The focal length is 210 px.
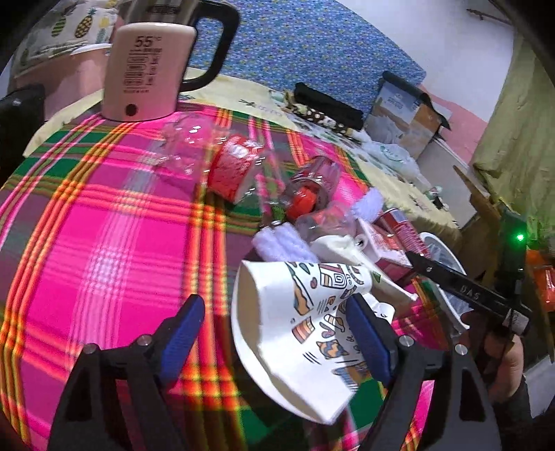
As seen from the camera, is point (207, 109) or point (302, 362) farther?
point (207, 109)

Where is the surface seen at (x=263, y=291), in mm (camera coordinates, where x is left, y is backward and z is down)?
(5, -90, 22)

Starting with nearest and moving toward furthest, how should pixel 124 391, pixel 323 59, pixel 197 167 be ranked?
pixel 124 391 → pixel 197 167 → pixel 323 59

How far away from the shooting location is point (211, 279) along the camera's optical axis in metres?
0.139

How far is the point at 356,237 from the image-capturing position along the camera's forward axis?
186mm

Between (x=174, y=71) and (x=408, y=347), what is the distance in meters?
0.387

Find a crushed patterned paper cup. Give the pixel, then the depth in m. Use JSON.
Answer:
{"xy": [302, 333], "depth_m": 0.102}

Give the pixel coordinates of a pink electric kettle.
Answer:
(149, 69)

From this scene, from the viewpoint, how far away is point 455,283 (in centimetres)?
13.7

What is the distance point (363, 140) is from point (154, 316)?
4.135ft

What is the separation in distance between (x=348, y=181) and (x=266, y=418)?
361mm

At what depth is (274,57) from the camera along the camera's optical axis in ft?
3.136

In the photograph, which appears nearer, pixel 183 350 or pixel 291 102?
pixel 183 350

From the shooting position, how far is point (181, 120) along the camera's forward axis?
0.157 metres

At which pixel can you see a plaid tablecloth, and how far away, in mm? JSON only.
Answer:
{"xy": [104, 243], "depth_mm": 117}

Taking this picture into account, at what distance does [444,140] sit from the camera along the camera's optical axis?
105.4 centimetres

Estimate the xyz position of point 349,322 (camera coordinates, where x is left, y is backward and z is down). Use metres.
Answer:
(-0.040, -0.103, 0.044)

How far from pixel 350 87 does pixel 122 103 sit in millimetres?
1477

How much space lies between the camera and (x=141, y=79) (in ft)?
0.618

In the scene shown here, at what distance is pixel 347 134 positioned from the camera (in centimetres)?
103.1
